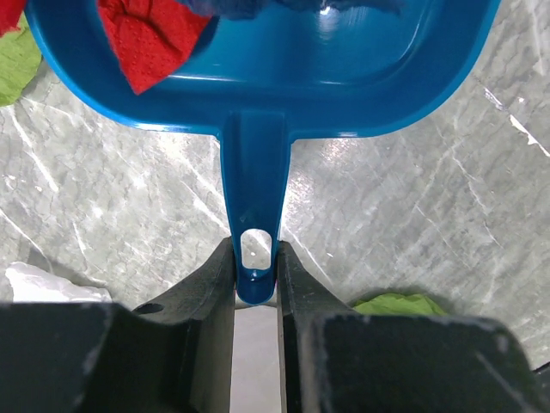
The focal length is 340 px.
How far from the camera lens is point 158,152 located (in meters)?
0.190

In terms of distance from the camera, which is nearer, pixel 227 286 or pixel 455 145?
pixel 227 286

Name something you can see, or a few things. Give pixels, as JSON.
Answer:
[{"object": "pan", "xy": [343, 60]}]

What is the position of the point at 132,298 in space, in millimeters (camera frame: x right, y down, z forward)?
(-103, 65, 243)

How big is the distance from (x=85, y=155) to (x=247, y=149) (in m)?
0.131

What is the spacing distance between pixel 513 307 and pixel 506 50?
17.5cm

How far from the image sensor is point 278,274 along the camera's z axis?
0.104 metres

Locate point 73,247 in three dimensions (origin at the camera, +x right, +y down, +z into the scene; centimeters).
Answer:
(-13.4, 2.6, 22.3)

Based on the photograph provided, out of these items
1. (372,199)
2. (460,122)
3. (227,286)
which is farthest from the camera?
(372,199)

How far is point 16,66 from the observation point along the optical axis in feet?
0.521

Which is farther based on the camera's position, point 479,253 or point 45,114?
point 479,253

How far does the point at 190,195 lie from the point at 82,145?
6.6 centimetres

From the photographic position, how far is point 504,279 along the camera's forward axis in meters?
0.224

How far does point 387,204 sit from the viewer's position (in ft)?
0.658

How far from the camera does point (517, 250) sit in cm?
21.3

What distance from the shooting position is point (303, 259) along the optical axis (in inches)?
8.70

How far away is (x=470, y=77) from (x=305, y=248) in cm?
13.0

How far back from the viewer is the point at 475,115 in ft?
0.571
